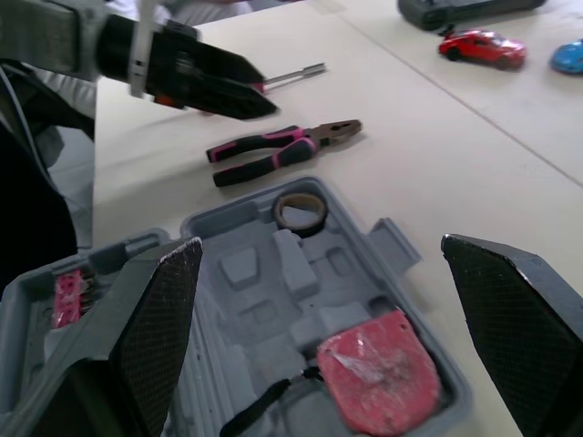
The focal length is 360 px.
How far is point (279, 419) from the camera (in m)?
0.188
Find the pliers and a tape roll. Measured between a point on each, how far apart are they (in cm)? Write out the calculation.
Pliers: pixel (298, 143), depth ≈ 33.6 cm
Tape roll: pixel (311, 202), depth ≈ 29.1 cm
Difference in the image plane ≈ 5.8 cm
Depth difference = 33.6 - 29.1 = 4.5 cm
Distance = √(difference in the image plane² + depth difference²) = √(5.8² + 4.5²) = 7.3 cm
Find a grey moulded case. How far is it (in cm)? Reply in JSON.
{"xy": [278, 291], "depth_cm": 24.2}
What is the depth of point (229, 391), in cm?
19.4
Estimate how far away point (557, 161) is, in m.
0.299
